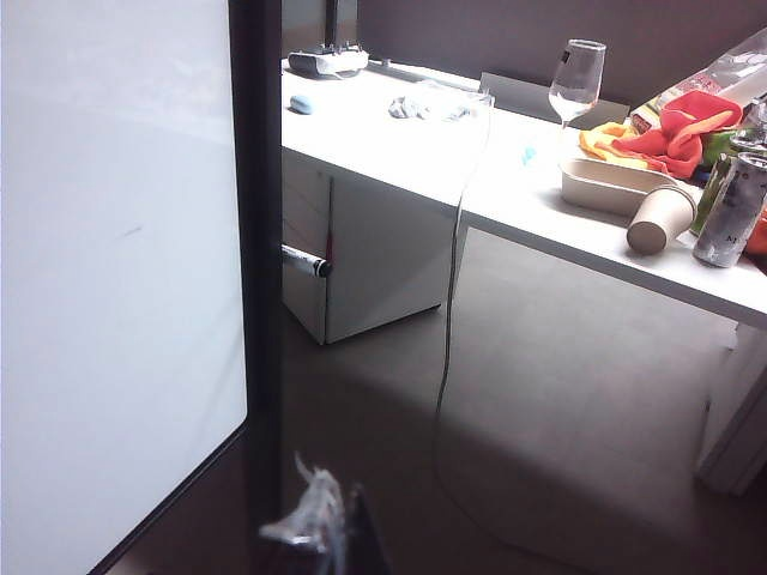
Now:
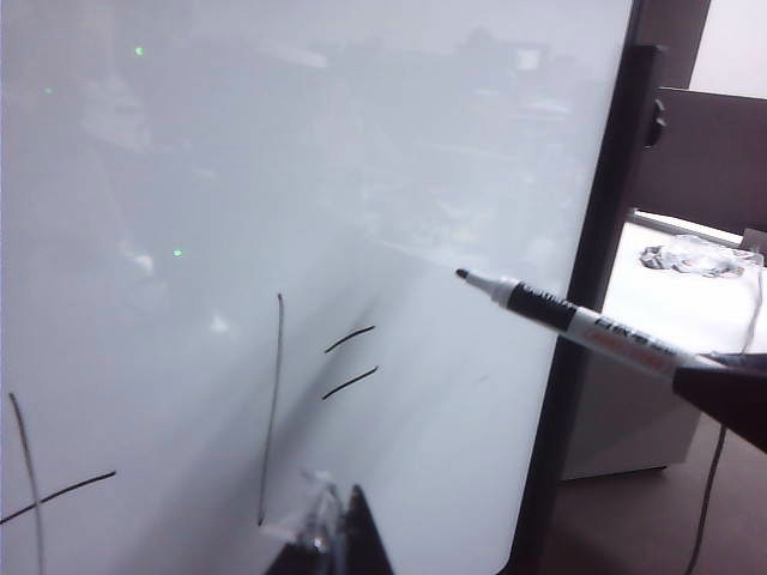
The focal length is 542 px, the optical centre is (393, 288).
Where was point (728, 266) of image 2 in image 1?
[464, 110]
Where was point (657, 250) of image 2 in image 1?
[403, 100]
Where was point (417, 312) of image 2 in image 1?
out of view
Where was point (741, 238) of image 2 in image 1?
[478, 83]
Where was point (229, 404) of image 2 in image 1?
out of view
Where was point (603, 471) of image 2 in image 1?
[387, 319]
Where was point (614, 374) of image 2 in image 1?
[383, 228]
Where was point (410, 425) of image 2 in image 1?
[23, 292]
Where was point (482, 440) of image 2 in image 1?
[160, 298]
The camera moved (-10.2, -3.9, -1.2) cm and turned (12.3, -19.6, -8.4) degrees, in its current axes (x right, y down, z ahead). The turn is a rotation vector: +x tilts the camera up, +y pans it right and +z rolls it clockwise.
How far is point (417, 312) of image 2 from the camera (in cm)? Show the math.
Match in image 1: out of view, so can't triangulate
Depth ≈ 31.1 cm
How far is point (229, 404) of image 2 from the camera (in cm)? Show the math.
Match in image 1: out of view, so can't triangulate
Depth ≈ 24.1 cm
